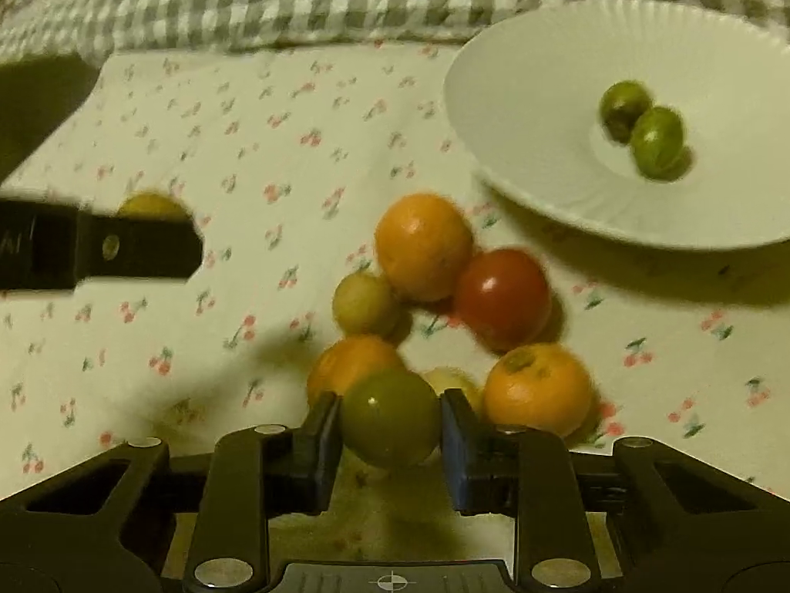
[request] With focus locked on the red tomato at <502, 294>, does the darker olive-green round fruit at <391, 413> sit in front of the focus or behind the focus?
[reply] In front of the focus.
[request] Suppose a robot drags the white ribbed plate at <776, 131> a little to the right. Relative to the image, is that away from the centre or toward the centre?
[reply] Away from the centre.
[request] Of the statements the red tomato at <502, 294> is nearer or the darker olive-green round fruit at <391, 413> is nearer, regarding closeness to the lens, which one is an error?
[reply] The red tomato is nearer.
